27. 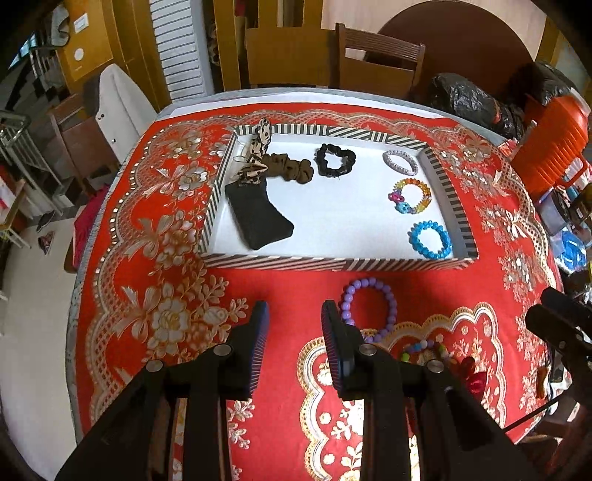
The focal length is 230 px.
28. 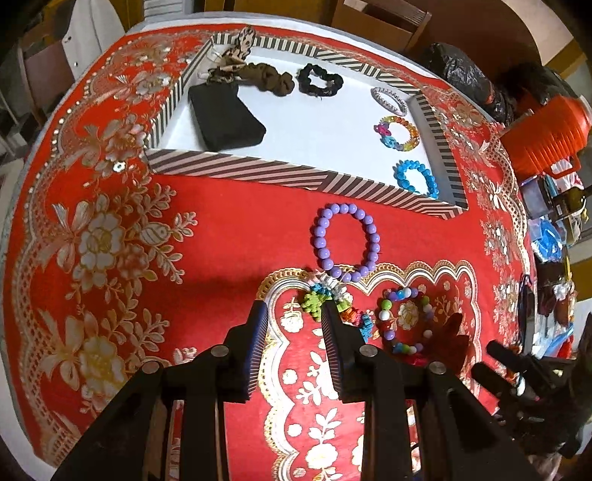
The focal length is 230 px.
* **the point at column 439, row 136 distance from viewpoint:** 26.0 centimeters
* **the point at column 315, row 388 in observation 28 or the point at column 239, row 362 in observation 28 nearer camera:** the point at column 239, row 362 in observation 28
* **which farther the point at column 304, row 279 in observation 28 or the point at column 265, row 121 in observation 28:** the point at column 265, row 121 in observation 28
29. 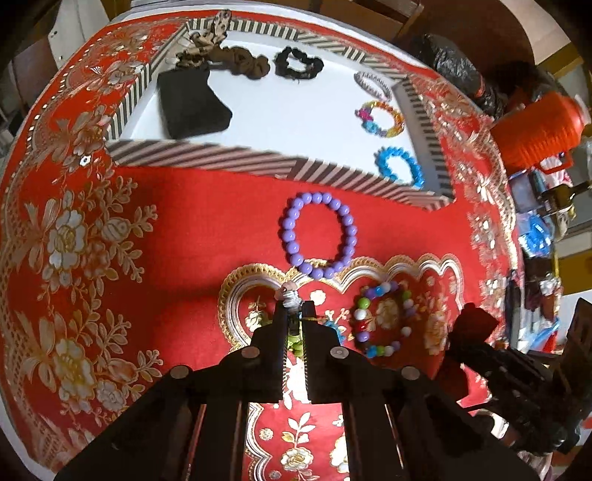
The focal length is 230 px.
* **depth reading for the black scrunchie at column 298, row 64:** 23.1 centimeters
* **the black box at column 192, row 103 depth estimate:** 14.4 centimeters
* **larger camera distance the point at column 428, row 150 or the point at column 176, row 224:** the point at column 428, row 150
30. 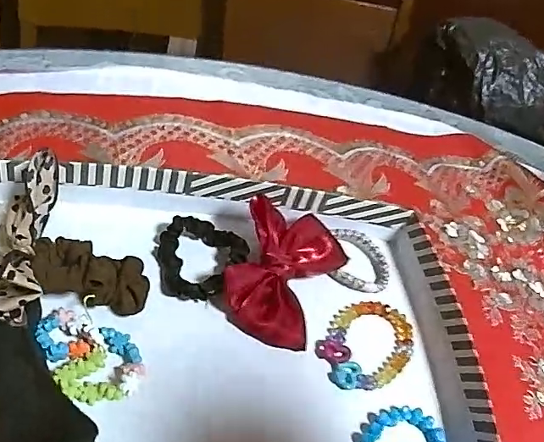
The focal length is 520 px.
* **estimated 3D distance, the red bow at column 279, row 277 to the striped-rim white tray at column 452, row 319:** 12.8 centimeters
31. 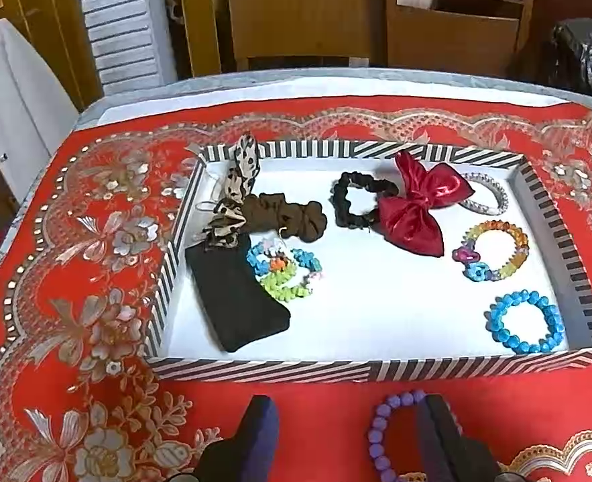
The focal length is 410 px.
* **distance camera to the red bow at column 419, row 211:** 35.1 centimeters
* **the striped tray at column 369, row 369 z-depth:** 24.5 centimeters
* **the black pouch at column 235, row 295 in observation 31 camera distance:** 28.6 centimeters
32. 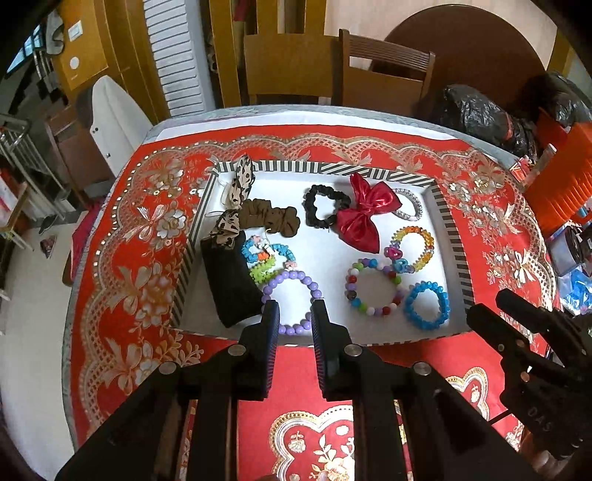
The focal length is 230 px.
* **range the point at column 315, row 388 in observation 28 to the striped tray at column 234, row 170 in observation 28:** 18.3 centimeters
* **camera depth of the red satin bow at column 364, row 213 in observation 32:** 27.4 centimeters
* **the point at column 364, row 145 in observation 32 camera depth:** 37.9 centimeters
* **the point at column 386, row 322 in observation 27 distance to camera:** 21.9 centimeters
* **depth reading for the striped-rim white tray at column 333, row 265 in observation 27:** 22.6 centimeters
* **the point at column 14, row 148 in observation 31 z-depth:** 75.8 centimeters
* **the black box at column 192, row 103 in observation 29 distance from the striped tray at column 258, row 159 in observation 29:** 7.7 centimeters
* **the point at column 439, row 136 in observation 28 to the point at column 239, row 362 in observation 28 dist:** 34.9 centimeters
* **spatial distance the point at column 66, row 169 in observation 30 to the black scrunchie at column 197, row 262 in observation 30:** 10.9 centimeters
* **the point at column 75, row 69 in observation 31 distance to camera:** 97.5 centimeters
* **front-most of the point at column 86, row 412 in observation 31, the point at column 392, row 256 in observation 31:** the point at column 86, row 412 in observation 31
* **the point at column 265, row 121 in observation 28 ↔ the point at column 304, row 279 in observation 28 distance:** 16.2 centimeters
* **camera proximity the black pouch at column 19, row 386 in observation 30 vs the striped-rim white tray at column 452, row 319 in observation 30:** the black pouch
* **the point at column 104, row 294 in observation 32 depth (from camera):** 22.9 centimeters
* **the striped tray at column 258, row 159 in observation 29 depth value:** 15.2 centimeters
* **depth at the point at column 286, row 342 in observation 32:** 21.5 centimeters
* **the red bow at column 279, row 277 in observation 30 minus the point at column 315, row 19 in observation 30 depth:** -58.6 centimeters
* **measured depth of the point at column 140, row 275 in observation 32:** 24.6 centimeters
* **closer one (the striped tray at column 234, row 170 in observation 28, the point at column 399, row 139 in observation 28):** the striped tray at column 234, row 170 in observation 28
